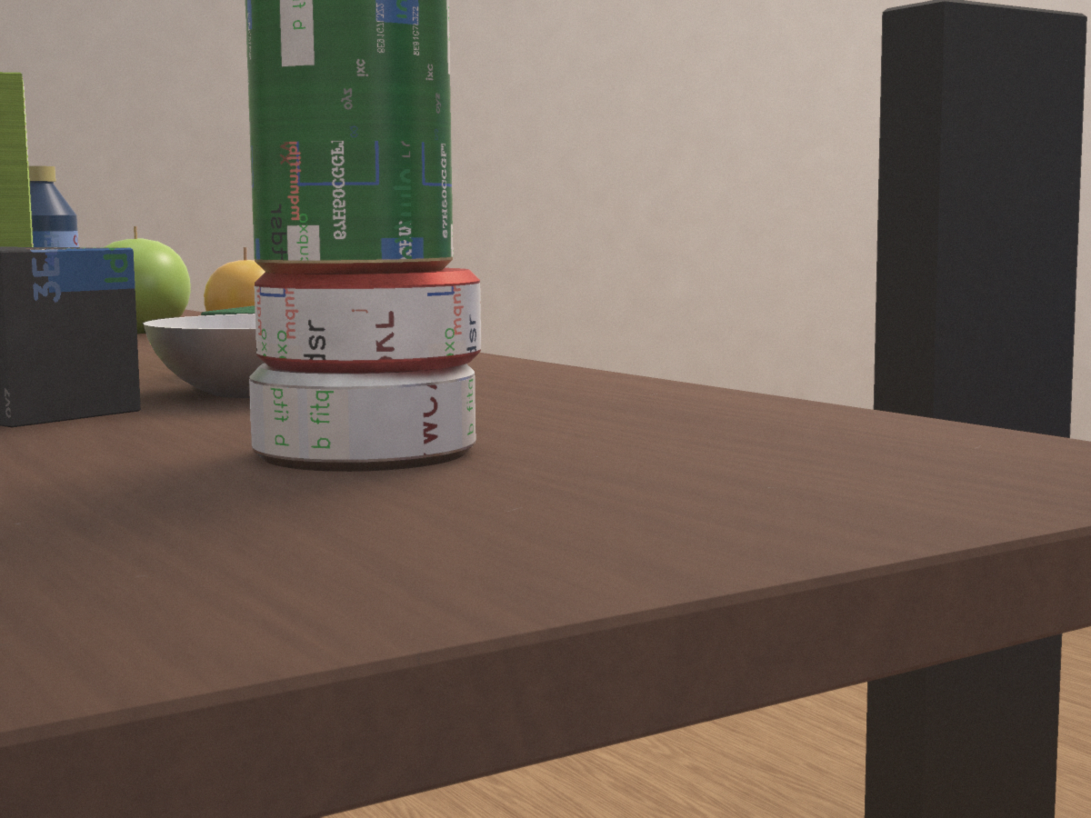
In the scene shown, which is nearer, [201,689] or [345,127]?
[201,689]

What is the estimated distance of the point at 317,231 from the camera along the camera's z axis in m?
0.495

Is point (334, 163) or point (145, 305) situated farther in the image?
point (145, 305)

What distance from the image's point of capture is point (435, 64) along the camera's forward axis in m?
0.506

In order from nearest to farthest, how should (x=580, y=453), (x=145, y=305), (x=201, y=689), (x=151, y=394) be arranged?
(x=201, y=689)
(x=580, y=453)
(x=151, y=394)
(x=145, y=305)

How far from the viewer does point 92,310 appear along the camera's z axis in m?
0.648

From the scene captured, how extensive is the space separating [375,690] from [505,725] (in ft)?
0.109

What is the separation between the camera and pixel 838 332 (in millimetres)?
4061

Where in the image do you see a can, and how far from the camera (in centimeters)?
(362,418), 49.8 centimeters

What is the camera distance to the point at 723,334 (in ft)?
13.668

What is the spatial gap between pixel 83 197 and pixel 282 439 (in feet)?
15.063

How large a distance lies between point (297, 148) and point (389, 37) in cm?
5.0

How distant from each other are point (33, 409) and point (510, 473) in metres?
0.253

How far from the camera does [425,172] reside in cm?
50.6

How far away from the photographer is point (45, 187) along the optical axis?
1239 millimetres

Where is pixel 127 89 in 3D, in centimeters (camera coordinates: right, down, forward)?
(-138.7, -106.1, 468.7)

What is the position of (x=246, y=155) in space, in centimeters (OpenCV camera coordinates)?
(-96.9, -82.1, 458.0)

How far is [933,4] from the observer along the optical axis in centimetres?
151.5
